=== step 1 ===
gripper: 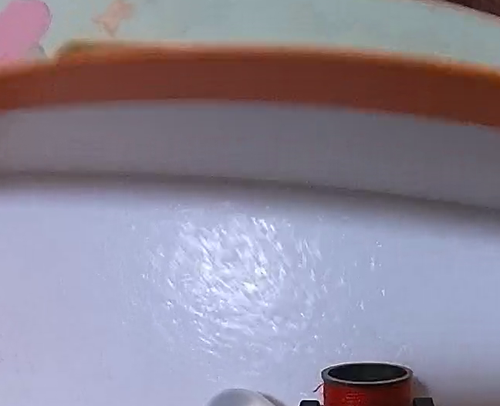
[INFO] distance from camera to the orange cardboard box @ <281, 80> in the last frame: 9.4 centimetres
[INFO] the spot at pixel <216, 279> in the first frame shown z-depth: 13.9 centimetres
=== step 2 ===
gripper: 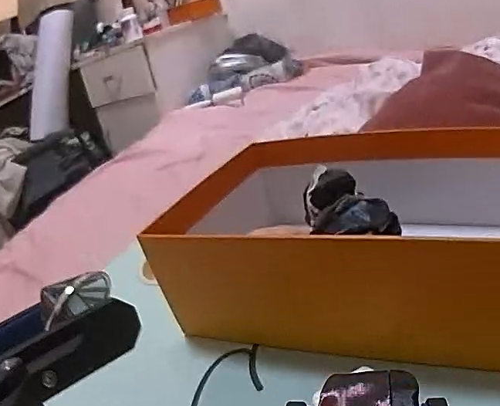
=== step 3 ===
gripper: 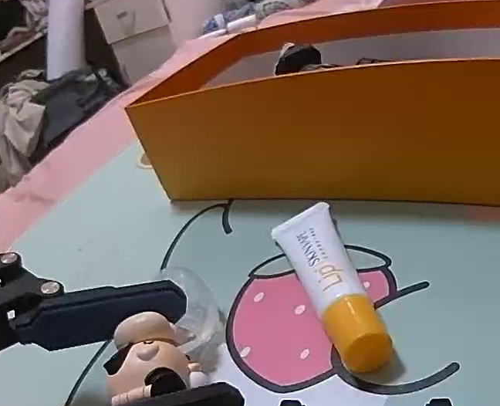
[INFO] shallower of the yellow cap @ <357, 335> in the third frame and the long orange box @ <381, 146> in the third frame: the yellow cap
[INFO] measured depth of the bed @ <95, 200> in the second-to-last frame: 105.1 centimetres
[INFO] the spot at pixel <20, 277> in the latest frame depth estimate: 16.4 centimetres
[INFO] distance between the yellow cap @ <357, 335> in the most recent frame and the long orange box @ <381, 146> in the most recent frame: 9.2 centimetres
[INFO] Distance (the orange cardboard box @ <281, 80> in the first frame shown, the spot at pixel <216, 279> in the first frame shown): 6.6 centimetres
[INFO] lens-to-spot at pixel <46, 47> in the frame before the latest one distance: 163.9 centimetres
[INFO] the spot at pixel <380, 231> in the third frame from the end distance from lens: 13.1 centimetres
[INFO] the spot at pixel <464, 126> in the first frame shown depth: 9.2 centimetres
